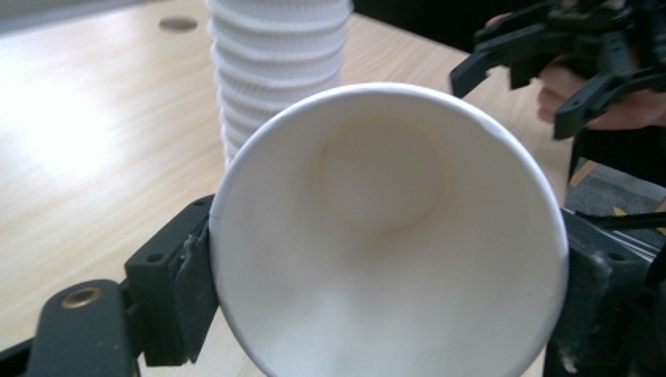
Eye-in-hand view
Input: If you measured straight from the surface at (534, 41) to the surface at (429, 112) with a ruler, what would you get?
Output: around 24.1 centimeters
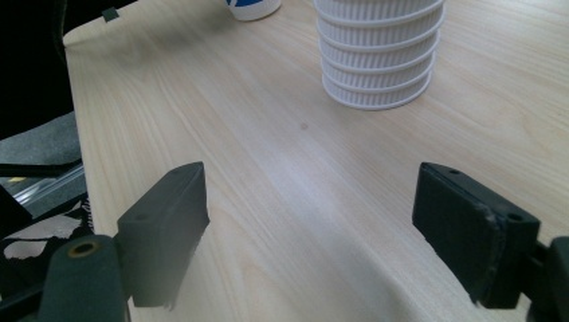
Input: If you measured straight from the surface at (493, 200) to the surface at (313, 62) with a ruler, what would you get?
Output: around 20.2 centimeters
